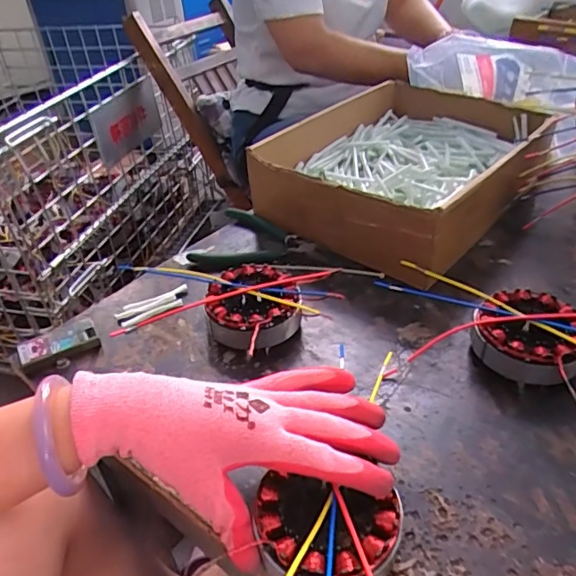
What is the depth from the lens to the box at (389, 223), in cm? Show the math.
Opposite edges: (251, 147), (549, 145)
True size parallel to the image plane ≈ 37.5 cm
Size in pixels = sqrt((549 - 251)^2 + (147 - 145)^2) = 298 px
Focal length ≈ 520 px
Distance = focal length * true size / size in pixels = 520 * 37.5 / 298 = 65.4 cm
